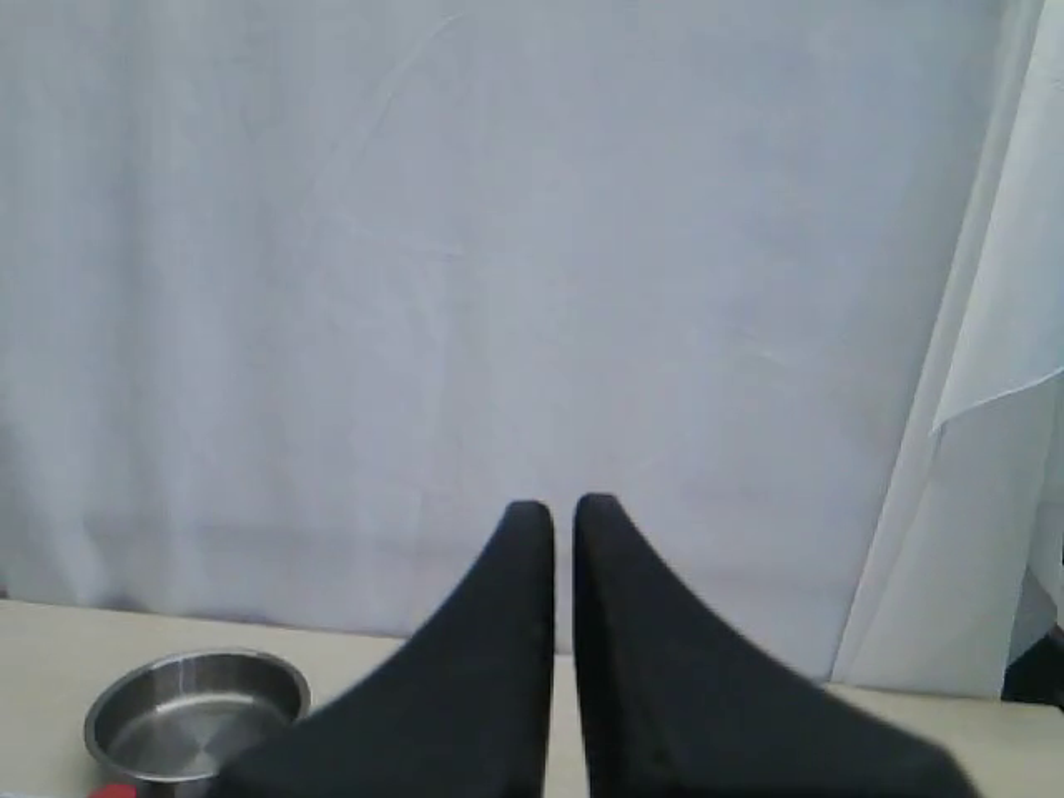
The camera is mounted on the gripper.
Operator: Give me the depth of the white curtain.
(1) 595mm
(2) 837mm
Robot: 2
